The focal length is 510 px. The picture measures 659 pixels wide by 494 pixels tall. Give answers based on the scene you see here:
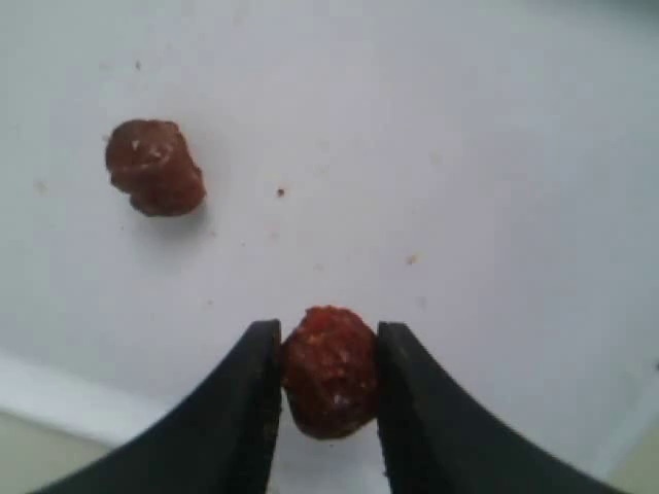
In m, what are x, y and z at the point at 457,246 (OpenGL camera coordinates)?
(0.034, -0.006, -0.133)

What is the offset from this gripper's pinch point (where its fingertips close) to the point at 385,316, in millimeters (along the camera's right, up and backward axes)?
(15, 5, -27)

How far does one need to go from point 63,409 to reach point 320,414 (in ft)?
0.389

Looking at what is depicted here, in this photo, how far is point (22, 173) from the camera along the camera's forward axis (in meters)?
0.144

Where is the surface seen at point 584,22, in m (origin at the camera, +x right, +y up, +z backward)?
(0.053, 0.042, -0.105)

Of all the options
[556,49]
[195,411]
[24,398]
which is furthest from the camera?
[24,398]

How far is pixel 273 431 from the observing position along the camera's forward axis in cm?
10.7

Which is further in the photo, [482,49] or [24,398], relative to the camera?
[24,398]

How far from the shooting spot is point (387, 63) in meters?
0.115

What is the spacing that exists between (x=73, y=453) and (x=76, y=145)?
0.438ft

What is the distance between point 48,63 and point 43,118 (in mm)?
15

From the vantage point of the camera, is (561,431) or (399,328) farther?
(561,431)

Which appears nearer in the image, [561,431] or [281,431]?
[561,431]

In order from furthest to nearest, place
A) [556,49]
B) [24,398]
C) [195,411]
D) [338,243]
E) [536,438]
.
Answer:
1. [24,398]
2. [536,438]
3. [338,243]
4. [556,49]
5. [195,411]

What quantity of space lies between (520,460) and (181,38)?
0.358 feet

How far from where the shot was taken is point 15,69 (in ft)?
0.428

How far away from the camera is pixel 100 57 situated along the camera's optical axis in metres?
0.125

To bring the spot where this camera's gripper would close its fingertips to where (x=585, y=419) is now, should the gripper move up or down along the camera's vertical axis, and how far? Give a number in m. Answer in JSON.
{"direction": "down", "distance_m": 0.026}

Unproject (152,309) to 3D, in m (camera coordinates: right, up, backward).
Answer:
(-0.054, -0.027, -0.159)

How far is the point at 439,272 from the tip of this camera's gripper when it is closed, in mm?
38

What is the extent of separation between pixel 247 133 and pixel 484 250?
0.223ft

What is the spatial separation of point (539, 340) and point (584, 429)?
0.119 ft

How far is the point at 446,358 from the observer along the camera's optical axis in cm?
15.0

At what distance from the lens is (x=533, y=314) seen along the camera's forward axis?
0.139 m

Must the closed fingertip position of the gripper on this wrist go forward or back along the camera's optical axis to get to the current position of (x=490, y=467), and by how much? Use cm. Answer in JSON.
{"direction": "back", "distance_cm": 5.5}

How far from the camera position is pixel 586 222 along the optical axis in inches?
4.91

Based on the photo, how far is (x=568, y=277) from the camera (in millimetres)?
132
